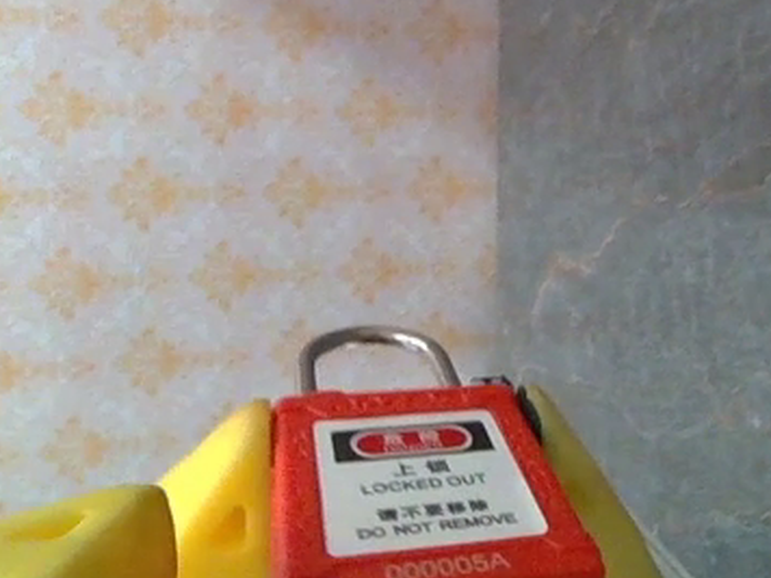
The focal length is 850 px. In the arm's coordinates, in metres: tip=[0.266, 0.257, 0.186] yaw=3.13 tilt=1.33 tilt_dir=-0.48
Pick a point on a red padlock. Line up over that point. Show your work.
Red padlock: at (421, 509)
Where the gripper would land: right of the image
Offset right in the image ~ -0.014 m
Offset up in the image ~ -0.003 m
Image right, in the arm's axes = (cos(yaw), sin(yaw)) = (cos(3.13), sin(3.13)) = (-1.000, 0.012)
Image up, in the arm's axes = (-sin(yaw), cos(yaw)) = (-0.012, -1.000)
Move = offset right * image right + offset up * image up = -0.014 * (-1.000, 0.012) + (-0.003) * (-0.012, -1.000) = (0.014, 0.003) m
Goal = tip + move = (0.266, 0.257) + (0.014, 0.003) = (0.280, 0.260) m
Length of the move = sqrt(0.014**2 + 0.003**2) = 0.014 m
Lined up already (within 0.02 m)? 0.014 < 0.02, so yes
